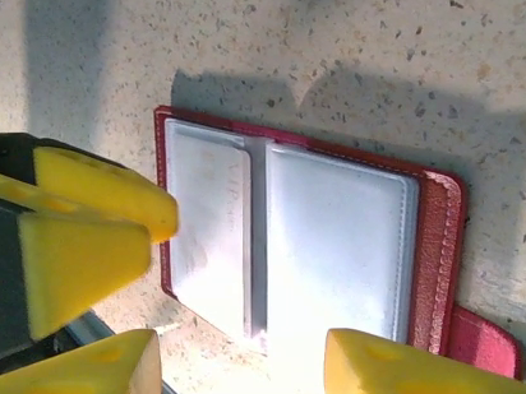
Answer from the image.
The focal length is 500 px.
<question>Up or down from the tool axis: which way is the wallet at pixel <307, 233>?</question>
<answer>down</answer>
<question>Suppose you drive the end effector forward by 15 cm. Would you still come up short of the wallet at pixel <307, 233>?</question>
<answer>no</answer>
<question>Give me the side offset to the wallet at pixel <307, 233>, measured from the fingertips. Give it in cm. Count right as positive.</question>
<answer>2.4</answer>
